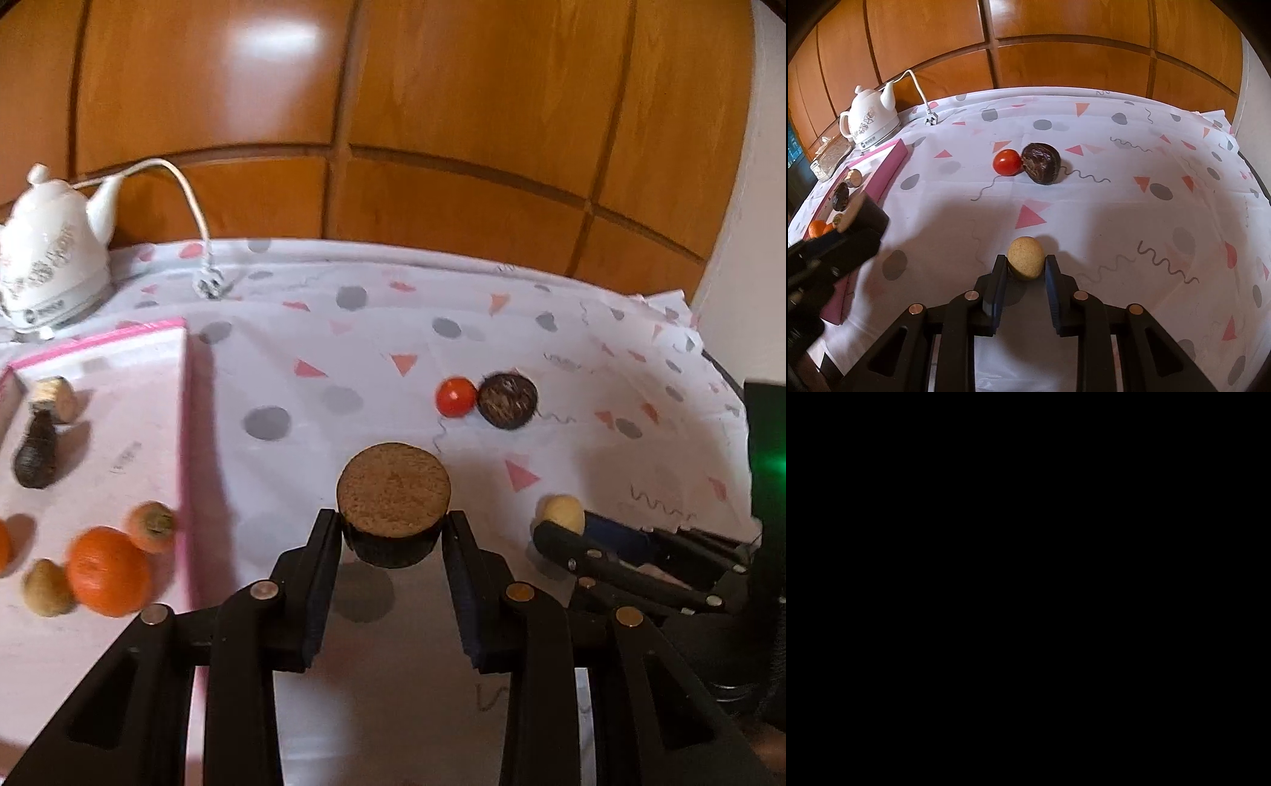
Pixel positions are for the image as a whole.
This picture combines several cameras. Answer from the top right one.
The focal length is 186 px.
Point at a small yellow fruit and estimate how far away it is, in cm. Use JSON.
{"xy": [1026, 257], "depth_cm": 11.0}
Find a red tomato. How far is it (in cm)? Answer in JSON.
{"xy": [1008, 162], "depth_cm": 18.7}
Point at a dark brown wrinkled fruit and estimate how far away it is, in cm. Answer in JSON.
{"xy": [1042, 163], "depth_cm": 16.7}
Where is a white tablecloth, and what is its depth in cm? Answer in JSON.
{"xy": [1089, 211], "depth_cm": 15.9}
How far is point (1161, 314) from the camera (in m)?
0.090
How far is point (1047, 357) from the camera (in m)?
0.085
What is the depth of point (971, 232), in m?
0.154
